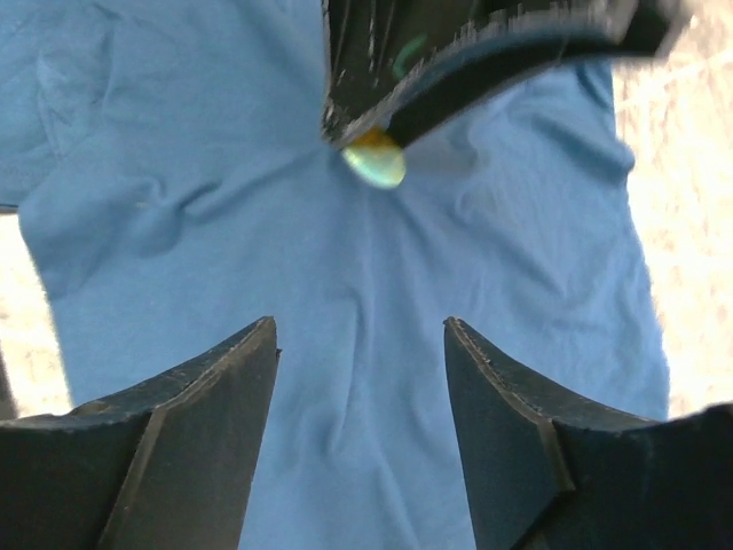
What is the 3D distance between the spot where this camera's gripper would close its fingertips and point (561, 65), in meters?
0.127

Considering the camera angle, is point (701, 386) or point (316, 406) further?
point (701, 386)

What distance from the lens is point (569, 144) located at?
1.256 ft

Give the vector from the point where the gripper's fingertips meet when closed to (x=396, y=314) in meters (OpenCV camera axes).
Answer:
(0.020, 0.011, 0.168)

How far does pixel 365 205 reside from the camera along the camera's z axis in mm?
313

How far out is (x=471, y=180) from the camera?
343 mm

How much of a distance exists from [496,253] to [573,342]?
0.102 m

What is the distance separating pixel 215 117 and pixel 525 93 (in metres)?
0.244

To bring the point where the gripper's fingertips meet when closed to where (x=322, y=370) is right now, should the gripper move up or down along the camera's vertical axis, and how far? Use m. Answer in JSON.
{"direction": "down", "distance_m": 0.046}

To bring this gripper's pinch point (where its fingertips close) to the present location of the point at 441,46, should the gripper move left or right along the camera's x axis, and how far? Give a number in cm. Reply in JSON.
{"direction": "right", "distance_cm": 2.7}

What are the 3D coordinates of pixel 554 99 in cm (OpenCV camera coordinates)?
(15.3, -14.7, 38.0)

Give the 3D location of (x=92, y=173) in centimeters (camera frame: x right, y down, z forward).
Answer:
(-16.1, -5.6, 25.3)

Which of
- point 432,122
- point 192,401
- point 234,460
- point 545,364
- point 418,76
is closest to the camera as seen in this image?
point 192,401

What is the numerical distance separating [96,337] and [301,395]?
125mm

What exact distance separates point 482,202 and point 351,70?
0.639 feet

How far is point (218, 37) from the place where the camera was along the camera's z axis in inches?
11.21

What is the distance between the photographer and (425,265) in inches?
12.88

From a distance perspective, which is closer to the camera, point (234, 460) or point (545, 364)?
point (234, 460)

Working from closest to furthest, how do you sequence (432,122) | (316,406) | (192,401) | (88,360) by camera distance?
(192,401) → (432,122) → (88,360) → (316,406)

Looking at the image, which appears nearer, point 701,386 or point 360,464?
point 360,464

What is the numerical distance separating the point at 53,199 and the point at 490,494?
0.888ft

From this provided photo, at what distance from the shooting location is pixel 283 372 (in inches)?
11.38

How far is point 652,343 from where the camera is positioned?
40.2 cm

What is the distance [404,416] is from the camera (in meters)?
0.316

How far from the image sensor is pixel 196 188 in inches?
10.73

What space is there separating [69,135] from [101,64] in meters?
0.047

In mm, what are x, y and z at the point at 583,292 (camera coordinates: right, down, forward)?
(174, 17, 375)
